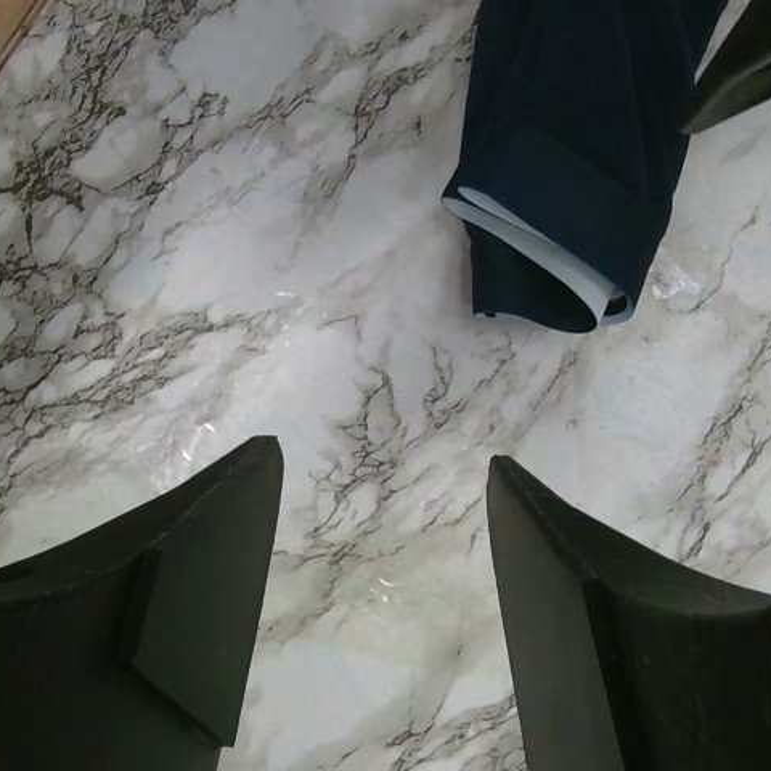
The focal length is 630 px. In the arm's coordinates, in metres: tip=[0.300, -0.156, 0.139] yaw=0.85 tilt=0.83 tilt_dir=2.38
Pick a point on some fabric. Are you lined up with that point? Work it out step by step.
Fabric: at (580, 87)
Going straight down, the gripper lands at: (372, 424)
Offset right in the picture ≈ 0.079 m
Offset up in the picture ≈ 0.128 m
Picture right, in the arm's axes = (cos(yaw), sin(yaw)) = (cos(0.85), sin(0.85)) = (0.660, 0.751)
Picture up, in the arm's axes = (-sin(yaw), cos(yaw)) = (-0.751, 0.660)
Move = offset right × picture right + offset up × picture up = 0.079 × (0.660, 0.751) + 0.128 × (-0.751, 0.660) = (-0.044, 0.144) m
New position = tip + move = (0.300, -0.156) + (-0.044, 0.144) = (0.256, -0.012) m
Distance to move = √((-0.044)² + 0.144²) = 0.151 m
Lined up (within 0.02 m)? 0.151 ≥ 0.02, so no
